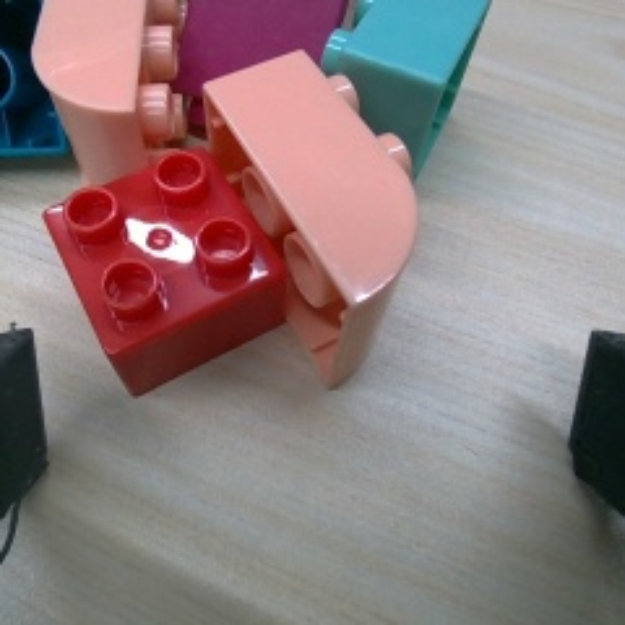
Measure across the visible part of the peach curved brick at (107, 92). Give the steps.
Real size ≈ 2.0 cm
Edges: (50, 92), (170, 92)
Size in the image = 170 − 50 = 120 px
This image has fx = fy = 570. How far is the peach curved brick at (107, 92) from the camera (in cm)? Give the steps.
Distance from the camera = focal length × real size / size in the image = 570 × 2.0 / 120 = 9.5 cm
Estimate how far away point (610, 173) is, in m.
0.125
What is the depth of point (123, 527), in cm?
9.2
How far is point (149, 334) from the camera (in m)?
0.087
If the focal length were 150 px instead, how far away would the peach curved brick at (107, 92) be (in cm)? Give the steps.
Distance from the camera = focal length × real size / size in the image = 150 × 2.0 / 120 = 2.5 cm
